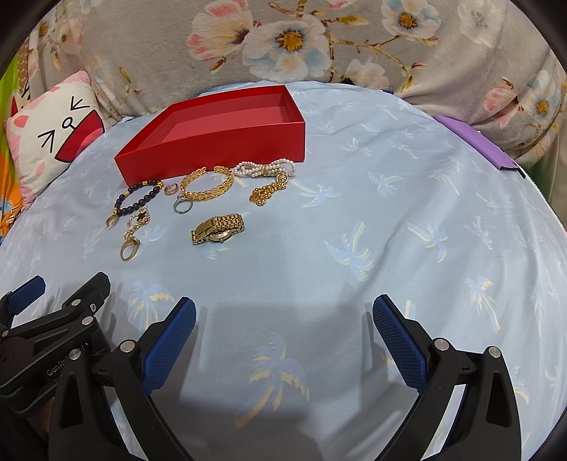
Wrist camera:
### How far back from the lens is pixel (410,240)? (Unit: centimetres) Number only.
15.9

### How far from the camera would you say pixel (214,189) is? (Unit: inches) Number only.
8.0

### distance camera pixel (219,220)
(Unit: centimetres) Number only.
16.8

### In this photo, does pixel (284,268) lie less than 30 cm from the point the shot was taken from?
yes

